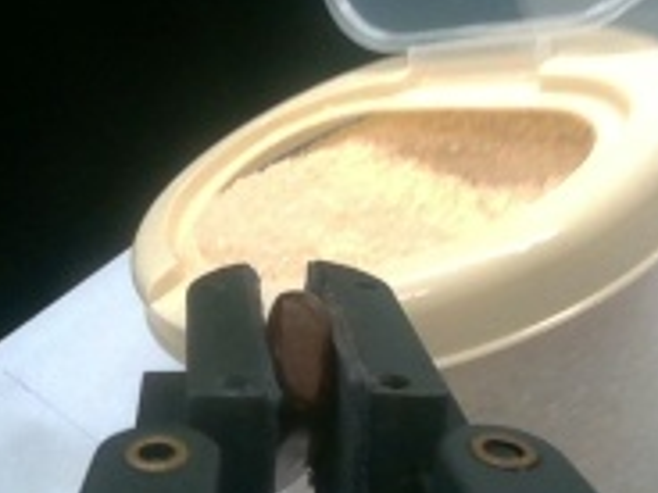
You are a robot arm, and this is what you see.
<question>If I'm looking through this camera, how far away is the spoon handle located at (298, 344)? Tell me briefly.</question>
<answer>About 96mm from the camera.</answer>
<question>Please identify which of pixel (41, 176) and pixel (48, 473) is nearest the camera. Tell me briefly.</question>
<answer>Pixel (48, 473), I think.</answer>
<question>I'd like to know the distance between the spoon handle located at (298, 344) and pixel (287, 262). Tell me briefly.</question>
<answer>approx 146mm</answer>
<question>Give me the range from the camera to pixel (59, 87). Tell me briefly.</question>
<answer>1246mm or so.</answer>
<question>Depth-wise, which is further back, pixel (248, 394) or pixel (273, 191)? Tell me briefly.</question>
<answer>It's pixel (273, 191).</answer>
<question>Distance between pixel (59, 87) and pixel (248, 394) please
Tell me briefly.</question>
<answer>It comes to 1278mm.</answer>
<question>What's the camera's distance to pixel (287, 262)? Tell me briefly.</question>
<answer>Roughly 242mm.</answer>
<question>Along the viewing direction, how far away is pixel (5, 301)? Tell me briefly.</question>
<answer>Around 1231mm.</answer>
